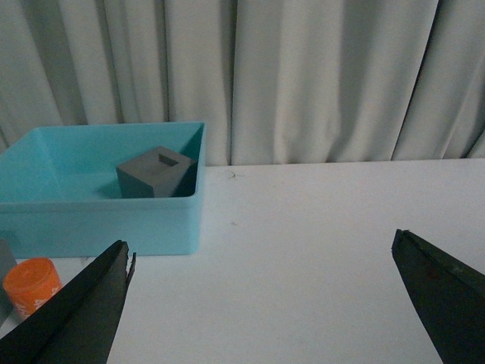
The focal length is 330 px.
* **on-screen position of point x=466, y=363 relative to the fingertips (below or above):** below
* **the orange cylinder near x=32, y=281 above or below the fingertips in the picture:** below
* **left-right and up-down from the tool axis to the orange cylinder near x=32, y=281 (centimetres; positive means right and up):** -19.1, -18.3
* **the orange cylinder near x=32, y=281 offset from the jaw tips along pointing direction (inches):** 5.6
